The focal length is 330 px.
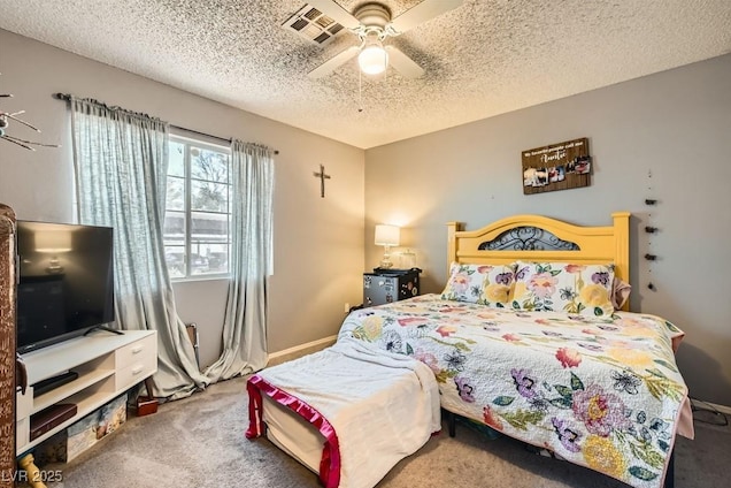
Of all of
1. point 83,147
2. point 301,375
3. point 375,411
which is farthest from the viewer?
point 83,147

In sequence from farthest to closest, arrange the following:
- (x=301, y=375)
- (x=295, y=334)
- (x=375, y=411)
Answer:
1. (x=295, y=334)
2. (x=301, y=375)
3. (x=375, y=411)

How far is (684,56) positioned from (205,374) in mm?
4608

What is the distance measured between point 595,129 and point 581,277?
1.38m

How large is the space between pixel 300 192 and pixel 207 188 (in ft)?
3.44

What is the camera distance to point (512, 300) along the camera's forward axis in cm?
286

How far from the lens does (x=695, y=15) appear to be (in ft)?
6.60

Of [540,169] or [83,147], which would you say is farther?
[540,169]

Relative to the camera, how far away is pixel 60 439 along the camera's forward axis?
1.83 m

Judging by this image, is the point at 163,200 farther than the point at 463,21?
Yes

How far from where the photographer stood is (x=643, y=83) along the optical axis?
274 centimetres

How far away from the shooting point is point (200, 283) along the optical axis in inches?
121

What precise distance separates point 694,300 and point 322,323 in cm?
353

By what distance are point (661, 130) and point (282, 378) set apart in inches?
136

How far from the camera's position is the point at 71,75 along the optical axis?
2378 mm

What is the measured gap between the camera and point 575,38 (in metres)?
2.22

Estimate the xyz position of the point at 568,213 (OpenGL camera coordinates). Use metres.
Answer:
(1.91, 0.29, -3.11)

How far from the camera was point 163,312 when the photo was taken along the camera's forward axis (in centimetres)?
270

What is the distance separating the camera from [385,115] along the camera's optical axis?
352 cm

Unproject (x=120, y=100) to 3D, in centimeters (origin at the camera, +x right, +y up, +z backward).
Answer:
(-193, 113, -259)

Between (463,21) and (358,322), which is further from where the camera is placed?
(358,322)

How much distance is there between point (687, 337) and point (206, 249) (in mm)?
4132

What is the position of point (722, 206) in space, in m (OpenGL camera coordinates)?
(2.63, 0.27, -2.43)
